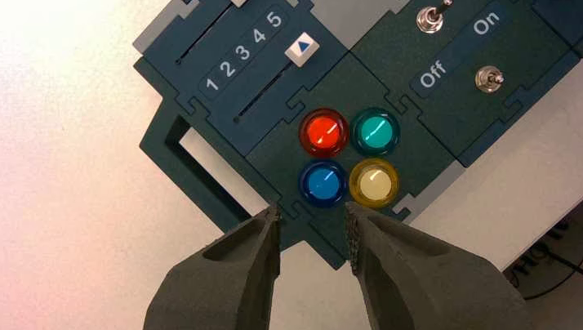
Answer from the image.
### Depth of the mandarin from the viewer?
The camera can't see the mandarin from here.

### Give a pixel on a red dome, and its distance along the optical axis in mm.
(323, 131), 226mm

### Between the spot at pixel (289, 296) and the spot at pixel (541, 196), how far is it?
The Euclidean distance from the spot at pixel (541, 196) to the spot at pixel (289, 296) measures 243mm.

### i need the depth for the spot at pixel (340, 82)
In camera coordinates, the spot at pixel (340, 82) has a depth of 231mm.

